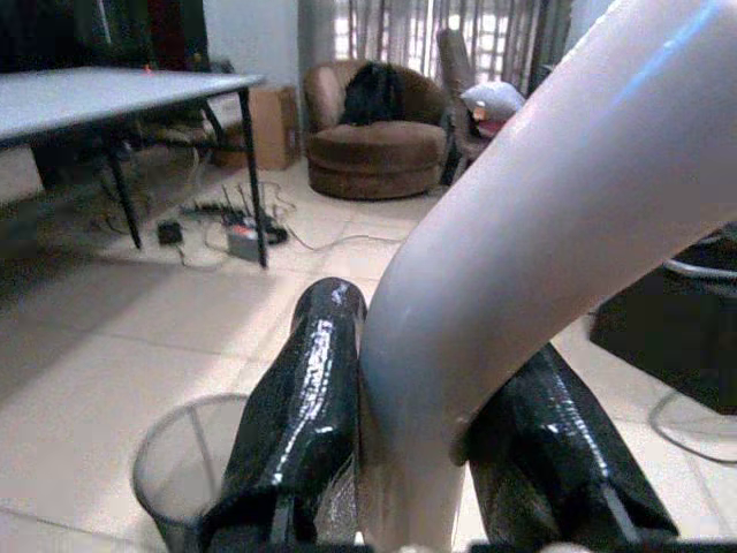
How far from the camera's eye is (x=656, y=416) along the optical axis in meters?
1.083

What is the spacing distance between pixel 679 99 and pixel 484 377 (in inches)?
2.19

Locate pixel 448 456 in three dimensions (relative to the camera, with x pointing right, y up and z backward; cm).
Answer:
(1.3, -2.9, -7.6)

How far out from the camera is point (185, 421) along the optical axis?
2.486ft

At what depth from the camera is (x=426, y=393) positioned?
65mm

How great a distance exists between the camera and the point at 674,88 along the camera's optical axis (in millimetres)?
75

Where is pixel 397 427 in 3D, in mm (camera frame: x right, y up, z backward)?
(4, -22, -67)

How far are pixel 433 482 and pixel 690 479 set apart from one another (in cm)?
113.8

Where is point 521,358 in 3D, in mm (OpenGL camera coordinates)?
(20, -11, -62)

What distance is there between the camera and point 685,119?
0.075m

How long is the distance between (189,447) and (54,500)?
34.6 centimetres

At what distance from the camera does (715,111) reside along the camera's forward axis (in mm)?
73

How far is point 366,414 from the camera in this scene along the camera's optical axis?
2.67 inches

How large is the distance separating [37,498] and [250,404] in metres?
1.101

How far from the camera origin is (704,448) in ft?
3.302

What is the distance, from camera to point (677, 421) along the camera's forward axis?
107.3cm

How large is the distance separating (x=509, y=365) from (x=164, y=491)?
835mm
